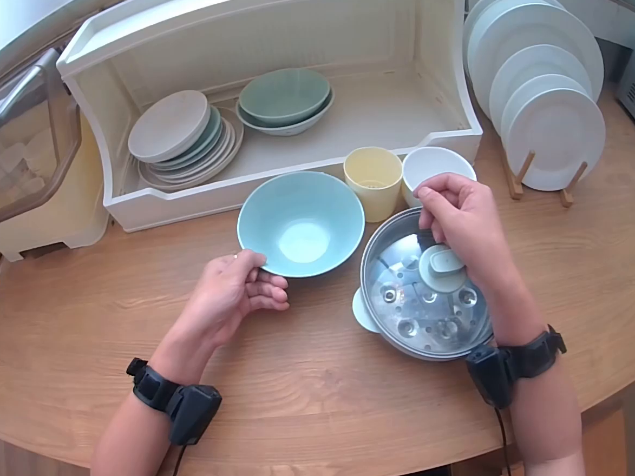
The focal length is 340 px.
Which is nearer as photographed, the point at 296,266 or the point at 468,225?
the point at 468,225

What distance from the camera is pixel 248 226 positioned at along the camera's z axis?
40.0cm

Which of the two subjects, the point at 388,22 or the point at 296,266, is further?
the point at 388,22

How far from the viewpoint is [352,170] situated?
504 mm

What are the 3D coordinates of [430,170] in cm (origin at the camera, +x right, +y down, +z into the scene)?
(14.8, -8.9, 41.7)

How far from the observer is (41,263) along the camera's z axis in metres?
0.469

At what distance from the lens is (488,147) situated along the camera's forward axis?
49.3 centimetres

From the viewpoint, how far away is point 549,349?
0.246 m

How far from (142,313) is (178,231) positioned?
5.37 inches

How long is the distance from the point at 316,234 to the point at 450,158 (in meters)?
0.210

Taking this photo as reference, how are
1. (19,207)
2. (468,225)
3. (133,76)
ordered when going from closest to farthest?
1. (468,225)
2. (19,207)
3. (133,76)

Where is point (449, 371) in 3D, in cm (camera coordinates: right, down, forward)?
(15.5, 15.1, 34.4)

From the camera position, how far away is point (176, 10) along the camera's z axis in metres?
0.327

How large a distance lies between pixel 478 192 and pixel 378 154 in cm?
24.7

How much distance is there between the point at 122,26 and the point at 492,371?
2.023 ft

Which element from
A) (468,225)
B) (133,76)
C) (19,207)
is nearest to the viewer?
(468,225)

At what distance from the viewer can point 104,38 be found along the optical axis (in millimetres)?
334

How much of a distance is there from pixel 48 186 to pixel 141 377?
11.94 inches

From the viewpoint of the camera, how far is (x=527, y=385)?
25.7cm

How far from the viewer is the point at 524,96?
0.384 metres

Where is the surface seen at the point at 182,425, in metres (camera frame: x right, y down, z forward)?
(-0.127, 0.182, 0.267)

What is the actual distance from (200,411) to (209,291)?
0.393 ft

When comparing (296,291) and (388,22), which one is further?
(388,22)
